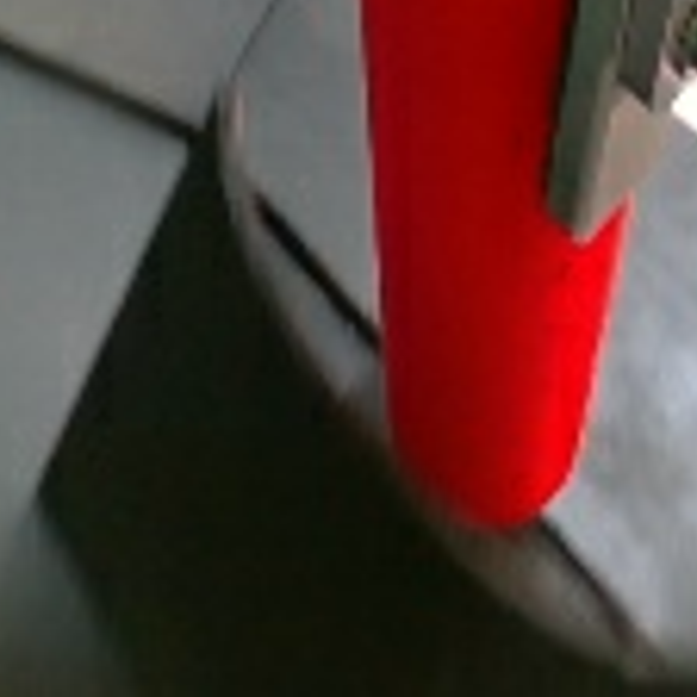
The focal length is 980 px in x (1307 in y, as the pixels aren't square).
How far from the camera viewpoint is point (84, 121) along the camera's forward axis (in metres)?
0.411

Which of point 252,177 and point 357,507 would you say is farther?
point 252,177

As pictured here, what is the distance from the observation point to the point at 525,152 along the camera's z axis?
0.496ft

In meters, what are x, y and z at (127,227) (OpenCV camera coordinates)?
(-0.079, -0.033, 0.353)

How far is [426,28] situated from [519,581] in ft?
0.213

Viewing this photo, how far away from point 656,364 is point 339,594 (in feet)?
0.940

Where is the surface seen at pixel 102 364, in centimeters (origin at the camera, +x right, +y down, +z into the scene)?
(-5.0, 0.2, 20.1)

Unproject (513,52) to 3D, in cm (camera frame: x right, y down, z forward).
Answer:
(2.4, -3.2, 13.9)

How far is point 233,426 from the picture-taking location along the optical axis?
0.596 ft

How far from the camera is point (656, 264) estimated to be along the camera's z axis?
1.467 ft

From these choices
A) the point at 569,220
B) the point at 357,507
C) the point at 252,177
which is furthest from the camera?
the point at 252,177

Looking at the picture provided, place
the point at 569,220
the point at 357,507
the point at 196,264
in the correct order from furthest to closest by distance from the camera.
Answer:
the point at 196,264 → the point at 357,507 → the point at 569,220

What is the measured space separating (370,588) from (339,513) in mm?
11

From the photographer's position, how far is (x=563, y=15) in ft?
0.445

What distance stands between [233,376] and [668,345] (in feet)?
0.954

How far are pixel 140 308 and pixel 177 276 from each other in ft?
0.034

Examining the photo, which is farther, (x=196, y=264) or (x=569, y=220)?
(x=196, y=264)

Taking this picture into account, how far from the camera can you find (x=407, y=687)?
0.522ft

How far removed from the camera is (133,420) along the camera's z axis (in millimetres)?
195

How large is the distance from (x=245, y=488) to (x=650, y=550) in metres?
0.241

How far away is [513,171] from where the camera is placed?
0.502 feet

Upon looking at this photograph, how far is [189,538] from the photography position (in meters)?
0.185

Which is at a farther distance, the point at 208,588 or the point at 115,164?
the point at 115,164
